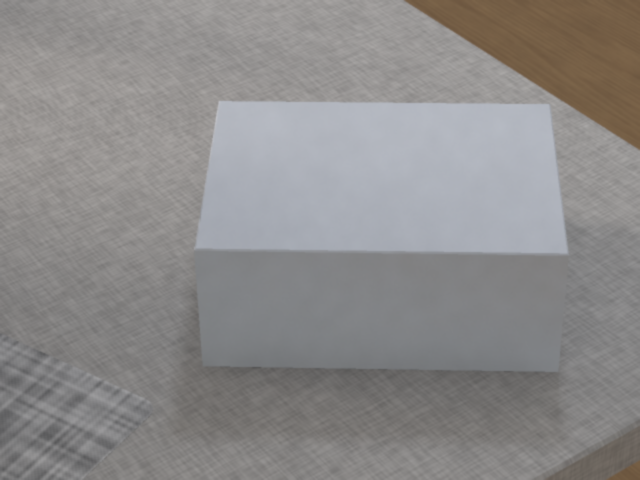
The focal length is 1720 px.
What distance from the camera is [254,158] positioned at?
897 mm

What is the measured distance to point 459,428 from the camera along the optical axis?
2.760 feet

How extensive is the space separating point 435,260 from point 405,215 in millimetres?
34

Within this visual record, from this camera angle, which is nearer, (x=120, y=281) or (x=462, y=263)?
(x=462, y=263)

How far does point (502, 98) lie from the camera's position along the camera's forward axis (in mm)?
1082

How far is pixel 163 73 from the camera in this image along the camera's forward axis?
1.113m

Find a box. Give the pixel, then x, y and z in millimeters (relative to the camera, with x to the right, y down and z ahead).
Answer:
(382, 237), at (31, -1, 840)

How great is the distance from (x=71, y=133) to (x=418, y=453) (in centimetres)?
34.9

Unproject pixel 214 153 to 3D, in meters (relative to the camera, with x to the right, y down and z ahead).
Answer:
(-0.055, -0.045, 0.901)

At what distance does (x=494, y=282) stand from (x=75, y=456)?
8.68 inches

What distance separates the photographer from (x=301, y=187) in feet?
2.872

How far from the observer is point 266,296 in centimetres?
85.1

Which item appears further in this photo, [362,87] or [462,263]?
[362,87]

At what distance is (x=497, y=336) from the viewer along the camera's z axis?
2.821 ft

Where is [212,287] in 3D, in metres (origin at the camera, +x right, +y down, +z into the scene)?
(-0.053, 0.023, 0.849)

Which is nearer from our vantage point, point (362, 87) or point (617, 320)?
point (617, 320)

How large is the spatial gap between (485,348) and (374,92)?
0.274 metres

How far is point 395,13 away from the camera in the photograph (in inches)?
46.10
